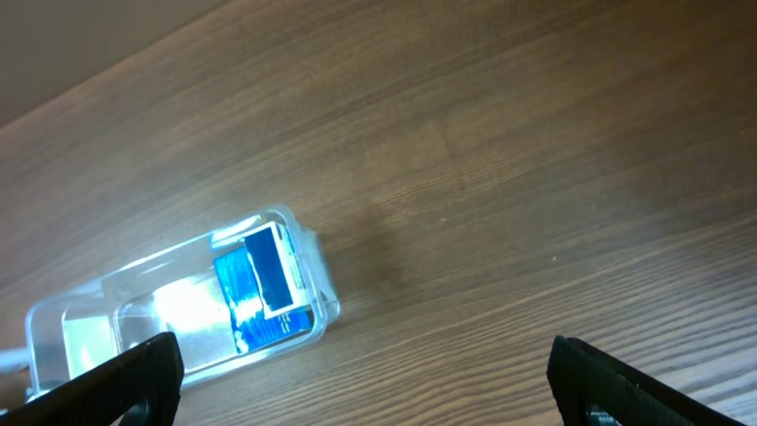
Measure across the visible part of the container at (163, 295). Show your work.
Physical span ≈ 17.0 cm
Edge pixels: (152, 255), (199, 383)
Span in pixels = √((199 − 152)² + (383 − 255)²) = 136 px
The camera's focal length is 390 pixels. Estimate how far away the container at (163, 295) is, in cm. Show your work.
Distance from the camera = focal length × physical span / span in pixels = 390 × 17.0 / 136 = 48.8 cm
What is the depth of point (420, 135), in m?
0.445
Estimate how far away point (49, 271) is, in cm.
52.4
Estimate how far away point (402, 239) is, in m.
0.430
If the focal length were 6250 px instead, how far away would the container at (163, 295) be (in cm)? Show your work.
Distance from the camera = focal length × physical span / span in pixels = 6250 × 17.0 / 136 = 781.2 cm
